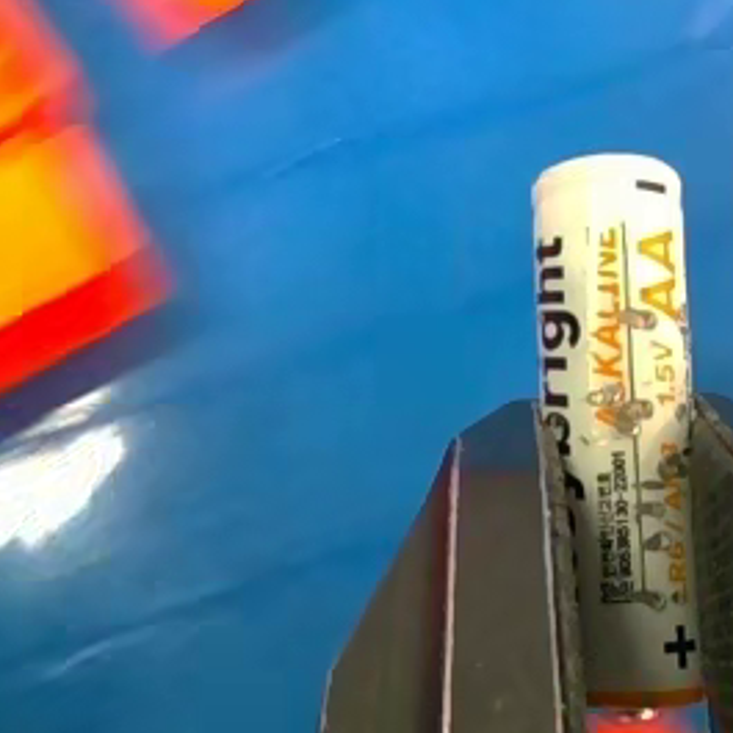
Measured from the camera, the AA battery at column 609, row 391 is 9 centimetres away.
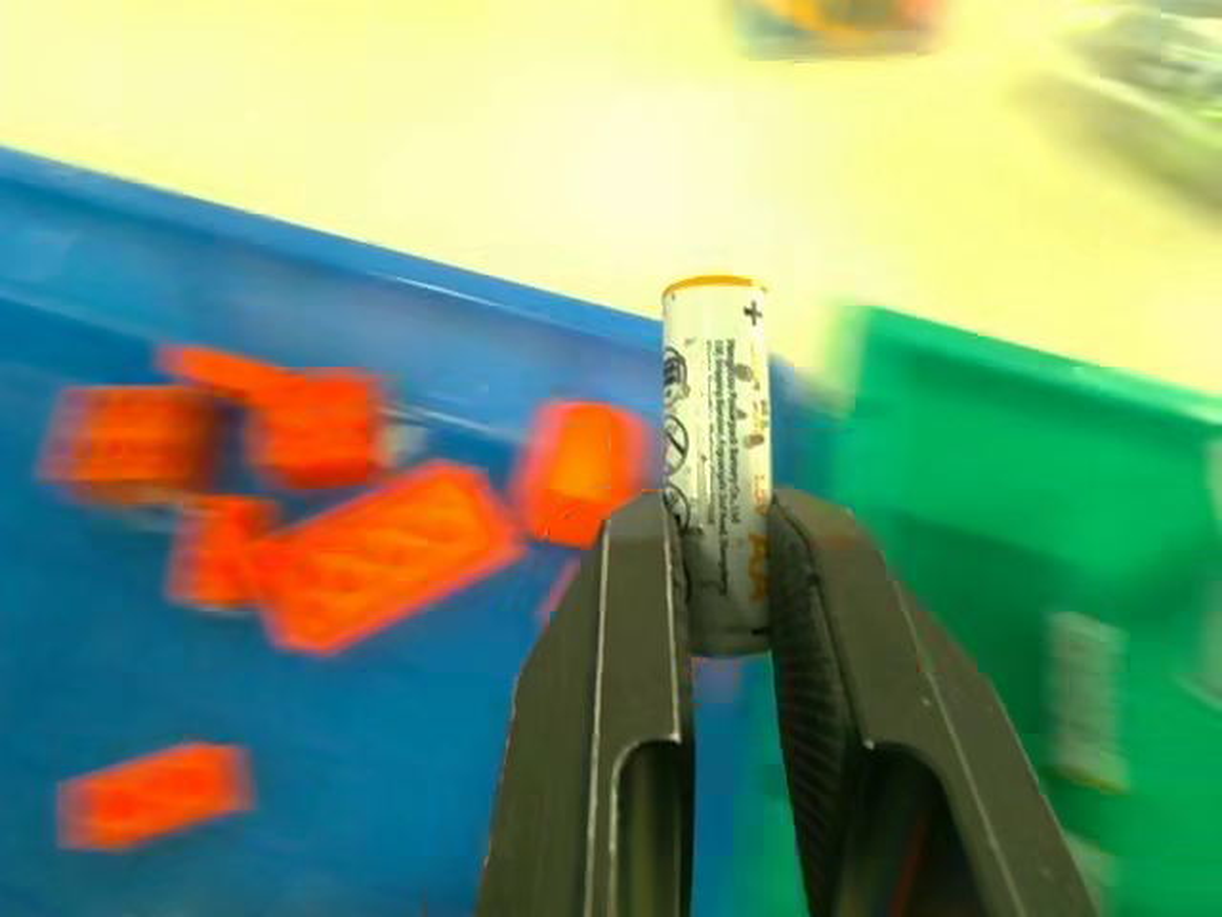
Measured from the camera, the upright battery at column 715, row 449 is 9 centimetres away.
